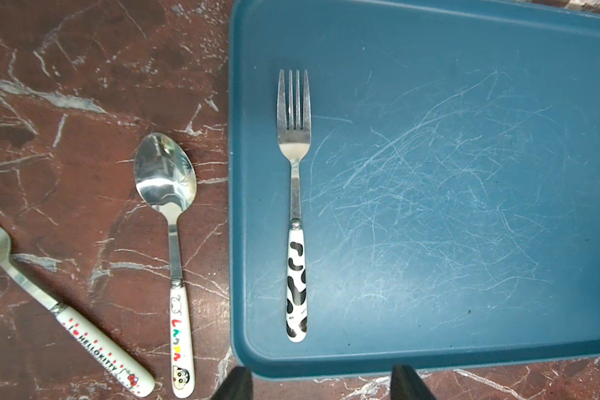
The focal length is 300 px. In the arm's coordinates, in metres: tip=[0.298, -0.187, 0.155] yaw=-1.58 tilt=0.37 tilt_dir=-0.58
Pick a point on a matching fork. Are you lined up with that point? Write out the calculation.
Matching fork: pixel (292, 112)
Where the gripper would land: (284, 249)
Error right in the picture ≈ 0.008 m
Error up in the picture ≈ 0.092 m
Picture right, in the arm's axes = (cos(yaw), sin(yaw)) = (cos(-1.58), sin(-1.58)) = (-0.009, -1.000)
Picture up, in the arm's axes = (-sin(yaw), cos(yaw)) = (1.000, -0.009)
Move = error right · picture right + error up · picture up = 0.008 · (-0.009, -1.000) + 0.092 · (1.000, -0.009) = (0.092, -0.009) m
Target = tip + move = (0.298, -0.187) + (0.092, -0.009) = (0.390, -0.196) m
Distance to move = √(0.092² + (-0.009)²) = 0.092 m
Lined up (within 0.02 m)? 0.092 ≥ 0.02, so no
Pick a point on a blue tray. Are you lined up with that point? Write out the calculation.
Blue tray: pixel (490, 168)
Where the gripper would land: (284, 249)
Error right in the picture ≈ 0.165 m
Error up in the picture ≈ 0.054 m
Picture right, in the arm's axes = (cos(yaw), sin(yaw)) = (cos(-1.58), sin(-1.58)) = (-0.009, -1.000)
Picture up, in the arm's axes = (-sin(yaw), cos(yaw)) = (1.000, -0.009)
Move = error right · picture right + error up · picture up = 0.165 · (-0.009, -1.000) + 0.054 · (1.000, -0.009) = (0.053, -0.165) m
Target = tip + move = (0.298, -0.187) + (0.053, -0.165) = (0.351, -0.352) m
Distance to move = √(0.053² + (-0.165)²) = 0.173 m
Lined up (within 0.02 m)? 0.173 ≥ 0.02, so no
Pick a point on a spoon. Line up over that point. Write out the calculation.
Spoon: pixel (164, 171)
Where the gripper would land: (284, 249)
Error right in the picture ≈ -0.074 m
Error up in the picture ≈ 0.056 m
Picture right, in the arm's axes = (cos(yaw), sin(yaw)) = (cos(-1.58), sin(-1.58)) = (-0.009, -1.000)
Picture up, in the arm's axes = (-sin(yaw), cos(yaw)) = (1.000, -0.009)
Move = error right · picture right + error up · picture up = -0.074 · (-0.009, -1.000) + 0.056 · (1.000, -0.009) = (0.057, 0.073) m
Target = tip + move = (0.298, -0.187) + (0.057, 0.073) = (0.355, -0.114) m
Distance to move = √(0.057² + 0.073²) = 0.093 m
Lined up before moving (within 0.02 m)? 0.093 ≥ 0.02, so no
